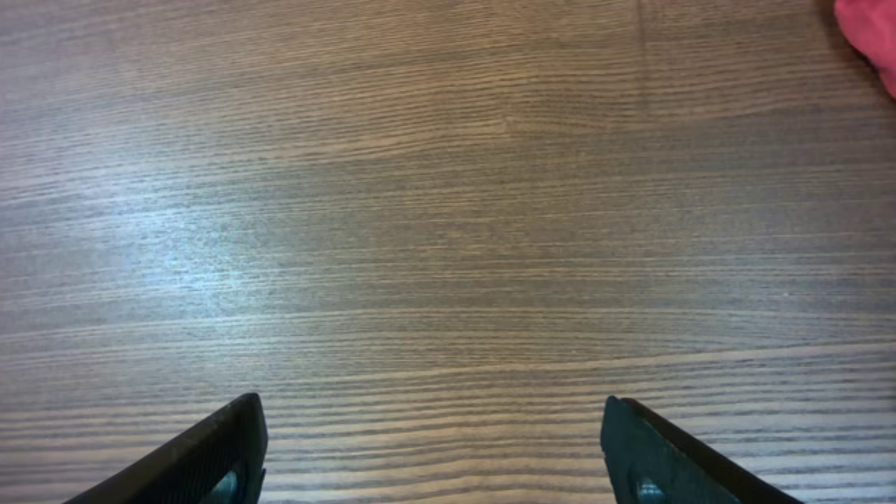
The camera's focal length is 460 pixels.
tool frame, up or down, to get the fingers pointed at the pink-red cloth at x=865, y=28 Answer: up
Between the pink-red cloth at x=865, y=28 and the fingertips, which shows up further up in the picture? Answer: the pink-red cloth at x=865, y=28
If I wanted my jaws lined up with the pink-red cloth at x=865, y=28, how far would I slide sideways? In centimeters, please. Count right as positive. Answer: 20.6
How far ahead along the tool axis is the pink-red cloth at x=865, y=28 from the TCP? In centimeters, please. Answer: 17.7
